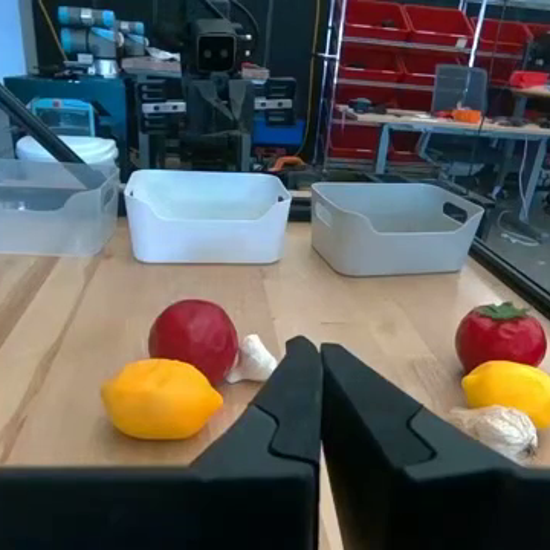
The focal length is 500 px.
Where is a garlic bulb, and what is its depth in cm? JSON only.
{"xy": [497, 425], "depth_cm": 31.3}
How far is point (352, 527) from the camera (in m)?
0.08
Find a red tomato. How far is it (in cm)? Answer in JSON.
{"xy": [501, 335], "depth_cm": 39.2}
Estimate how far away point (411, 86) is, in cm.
397.3
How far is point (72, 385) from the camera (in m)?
0.37
